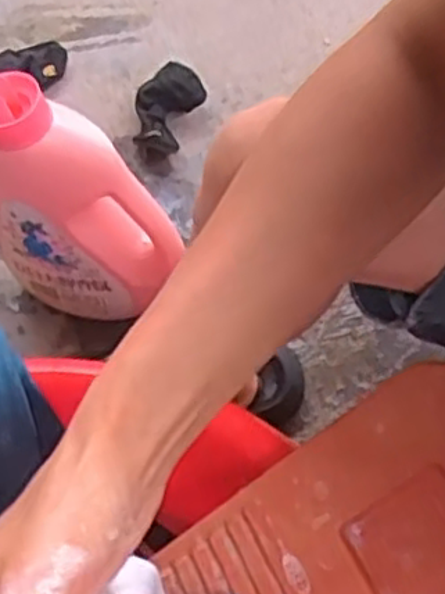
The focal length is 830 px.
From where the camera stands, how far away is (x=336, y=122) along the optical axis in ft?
1.09

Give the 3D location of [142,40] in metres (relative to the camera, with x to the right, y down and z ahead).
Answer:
(-0.107, -0.341, 1.072)

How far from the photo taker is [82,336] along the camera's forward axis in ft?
2.95

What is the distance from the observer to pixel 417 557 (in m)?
0.49

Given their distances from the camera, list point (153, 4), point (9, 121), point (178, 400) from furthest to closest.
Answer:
point (153, 4) > point (9, 121) > point (178, 400)

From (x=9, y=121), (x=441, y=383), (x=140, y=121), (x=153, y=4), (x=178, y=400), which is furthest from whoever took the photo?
(x=153, y=4)

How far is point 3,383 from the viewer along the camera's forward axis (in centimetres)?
60.1

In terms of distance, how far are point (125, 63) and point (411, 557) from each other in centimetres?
75.9

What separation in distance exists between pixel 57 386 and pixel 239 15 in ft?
2.14

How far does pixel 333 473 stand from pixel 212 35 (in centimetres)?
71.7

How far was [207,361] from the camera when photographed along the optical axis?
12.44 inches

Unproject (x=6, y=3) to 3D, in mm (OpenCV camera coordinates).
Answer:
(-310, -420, 1138)

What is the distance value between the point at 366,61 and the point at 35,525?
22.1 centimetres

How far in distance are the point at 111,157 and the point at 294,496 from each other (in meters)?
0.33

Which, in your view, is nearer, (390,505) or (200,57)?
(390,505)

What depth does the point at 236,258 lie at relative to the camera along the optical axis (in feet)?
1.06

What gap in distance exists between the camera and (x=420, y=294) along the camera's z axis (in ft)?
1.50

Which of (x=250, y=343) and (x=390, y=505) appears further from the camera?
(x=390, y=505)

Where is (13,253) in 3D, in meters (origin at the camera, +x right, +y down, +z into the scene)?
(-0.209, -0.044, 0.815)

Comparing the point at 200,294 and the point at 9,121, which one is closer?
the point at 200,294

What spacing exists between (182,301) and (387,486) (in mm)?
243

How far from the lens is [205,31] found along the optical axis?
1069mm

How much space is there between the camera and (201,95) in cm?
96.7
